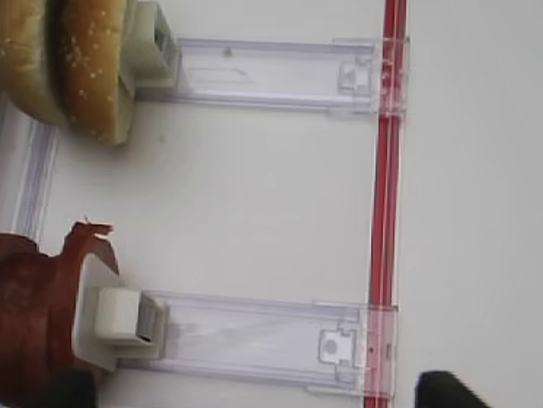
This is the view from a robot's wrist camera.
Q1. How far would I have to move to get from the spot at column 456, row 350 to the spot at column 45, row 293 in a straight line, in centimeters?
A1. Approx. 17 cm

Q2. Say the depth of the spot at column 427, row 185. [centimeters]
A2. Approx. 32 cm

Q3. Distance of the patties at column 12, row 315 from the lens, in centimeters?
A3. Approx. 26 cm

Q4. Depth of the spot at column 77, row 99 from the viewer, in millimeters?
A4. Approx. 282 mm

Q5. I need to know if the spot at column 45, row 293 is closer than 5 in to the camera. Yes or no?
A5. No

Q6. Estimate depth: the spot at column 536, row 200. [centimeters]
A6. Approx. 32 cm

